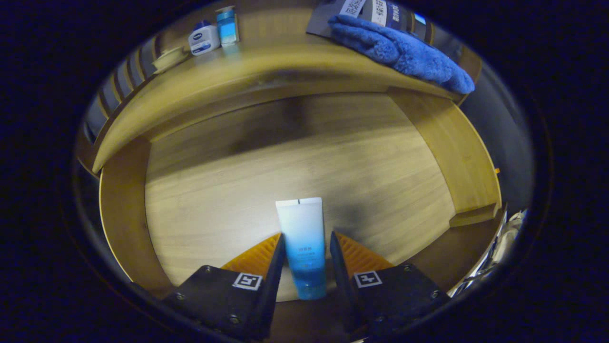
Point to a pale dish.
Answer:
(169,57)

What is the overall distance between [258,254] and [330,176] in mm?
124

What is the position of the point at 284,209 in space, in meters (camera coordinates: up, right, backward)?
(-0.032, -0.020, -0.133)

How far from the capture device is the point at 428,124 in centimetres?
18.7

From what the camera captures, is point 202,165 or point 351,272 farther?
point 202,165

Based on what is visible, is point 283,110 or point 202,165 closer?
point 202,165

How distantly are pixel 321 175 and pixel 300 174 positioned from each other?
0.024 m

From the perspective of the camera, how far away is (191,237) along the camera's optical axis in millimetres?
140

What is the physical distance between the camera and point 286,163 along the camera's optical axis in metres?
0.184

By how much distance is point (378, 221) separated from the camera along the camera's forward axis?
0.546 feet

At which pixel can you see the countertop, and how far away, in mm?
[266, 64], 81 mm

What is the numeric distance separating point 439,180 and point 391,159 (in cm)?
10.8

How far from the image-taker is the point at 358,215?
168 millimetres

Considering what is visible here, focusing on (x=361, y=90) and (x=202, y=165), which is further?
(x=361, y=90)

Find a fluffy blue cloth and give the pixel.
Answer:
[404,49]

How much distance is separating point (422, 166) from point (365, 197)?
0.400ft

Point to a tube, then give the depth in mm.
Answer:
(301, 238), 132 mm

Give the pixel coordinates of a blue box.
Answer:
(227, 26)

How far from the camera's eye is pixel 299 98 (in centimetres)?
22.4

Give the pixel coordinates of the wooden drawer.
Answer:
(122, 209)

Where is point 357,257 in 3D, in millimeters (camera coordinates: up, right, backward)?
(-69, 38, -100)

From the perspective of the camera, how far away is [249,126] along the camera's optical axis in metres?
0.200

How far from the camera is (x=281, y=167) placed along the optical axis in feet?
0.597
